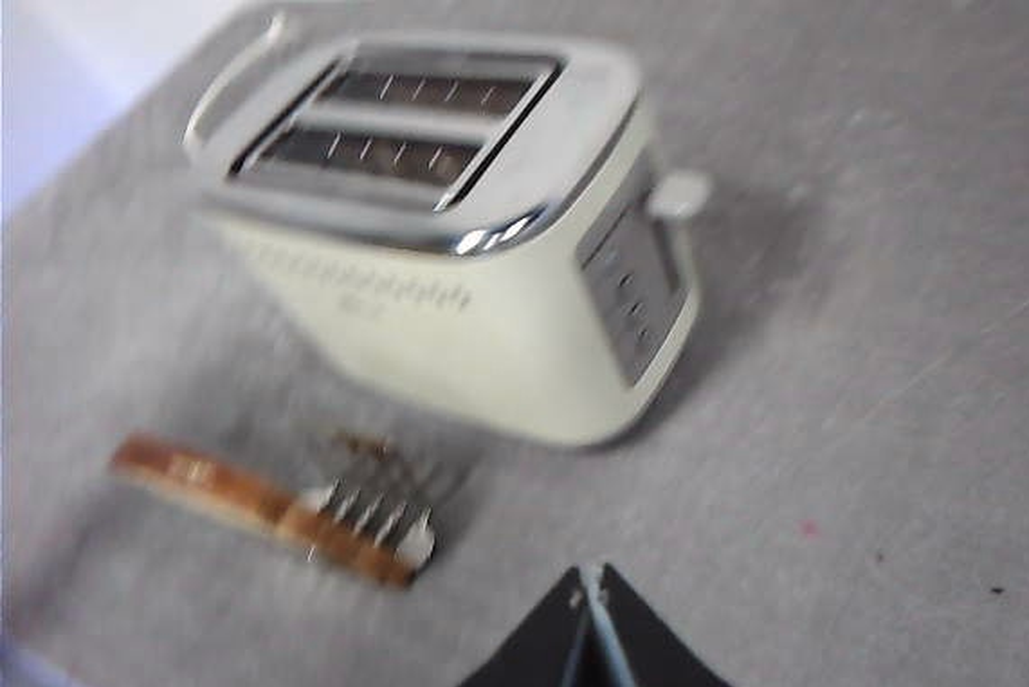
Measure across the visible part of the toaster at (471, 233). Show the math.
Actual size ~ 25.7 cm
Edge pixels: (210, 213), (688, 251)
Size in the image = sqrt((688 - 210)**2 + (251 - 213)**2) = 480 px
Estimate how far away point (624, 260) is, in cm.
40.1
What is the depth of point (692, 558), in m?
0.431
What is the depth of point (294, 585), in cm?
49.5
